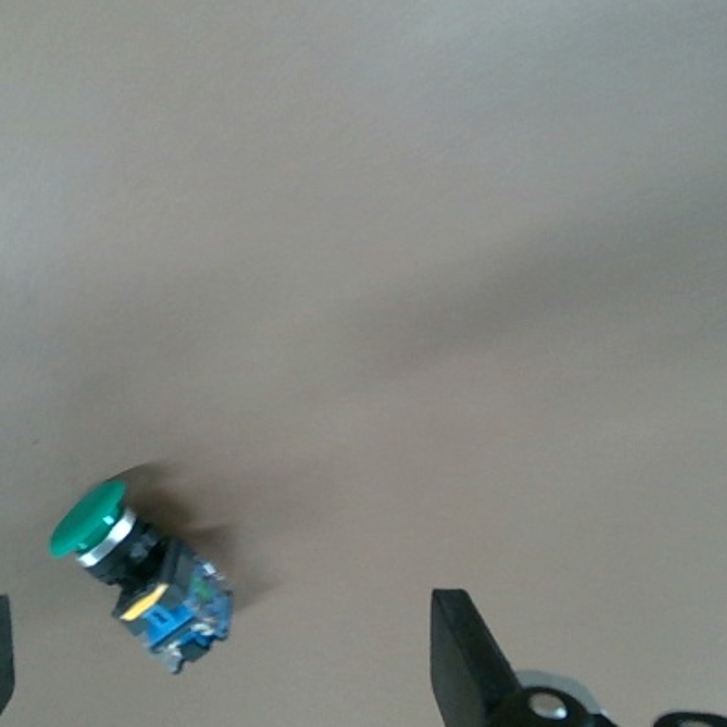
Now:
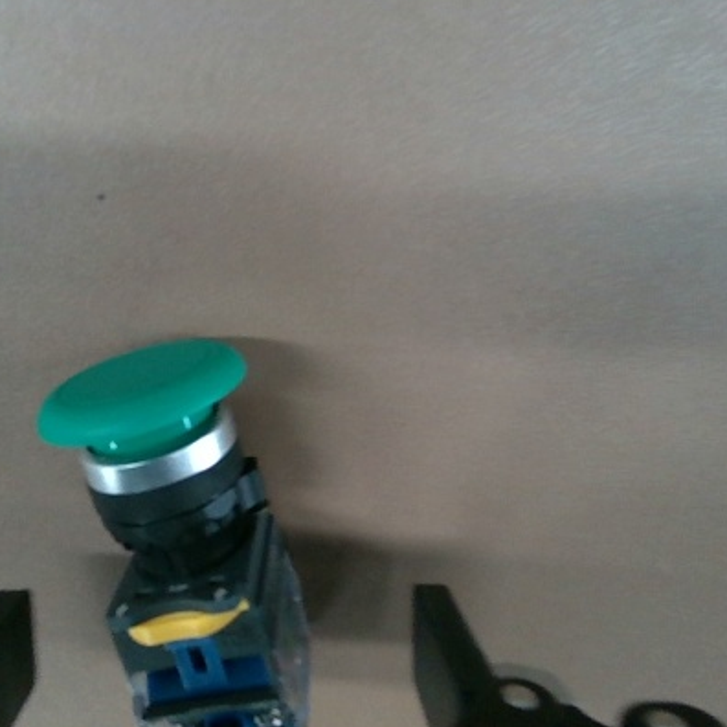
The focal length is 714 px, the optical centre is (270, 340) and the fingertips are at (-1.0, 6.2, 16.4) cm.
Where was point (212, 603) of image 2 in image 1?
[148, 590]
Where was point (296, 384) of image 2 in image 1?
[158, 478]
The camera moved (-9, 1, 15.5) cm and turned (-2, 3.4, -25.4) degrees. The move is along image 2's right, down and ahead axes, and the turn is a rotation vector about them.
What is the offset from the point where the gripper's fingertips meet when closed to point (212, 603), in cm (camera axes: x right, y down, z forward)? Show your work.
Match in image 1: (148, 590)
Lens distortion: small
Without the rotation = (148, 590) rotated by (2, -3.4, 25.4) degrees = (16, 481)
Shift in x = 16 - 212 = -196 px
Pixels from centre = 16 - 270 = -254 px
Depth = (focal length · move right - pixels from centre · move ahead) / shift = (714 · (-9) - (-254) · 15.5) / (-196) = (-6426 - (-3937)) / (-196) = -2489 / (-196) = 12.7 cm
Right of the camera = (x - centre x) · depth / focal length = (212 - 270) · 12.7 / 714 = -1.0 cm
Down from the camera = (y - centre y) · depth / focal length = (603 - 340) · 12.7 / 714 = 4.7 cm
Offset = (right, down, depth) - fingertips = (-1.0, 4.7, 12.7) - (-1.0, 6.2, 16.4) = (0.0, -1.5, -3.7) cm
Between the fingers? no
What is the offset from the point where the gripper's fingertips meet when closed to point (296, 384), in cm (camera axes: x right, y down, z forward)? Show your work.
Match in image 1: (158, 478)
Lens distortion: small
Without the rotation = (158, 478) rotated by (2, -3.4, 25.4) degrees = (73, 384)
Shift in x = 73 - 296 = -223 px
Pixels from centre = 73 - 270 = -197 px
Depth = (focal length · move right - pixels from centre · move ahead) / shift = (714 · (-9) - (-197) · 15.5) / (-223) = (-6426 - (-3053.5)) / (-223) = -3372.5 / (-223) = 15.1 cm
Right of the camera = (x - centre x) · depth / focal length = (296 - 270) · 15.1 / 714 = 0.5 cm
Down from the camera = (y - centre y) · depth / focal length = (384 - 340) · 15.1 / 714 = 0.9 cm
Offset = (right, down, depth) - fingertips = (0.5, 0.9, 15.1) - (-1.0, 6.2, 16.4) = (1.5, -5.3, -1.3) cm
Between the fingers? no
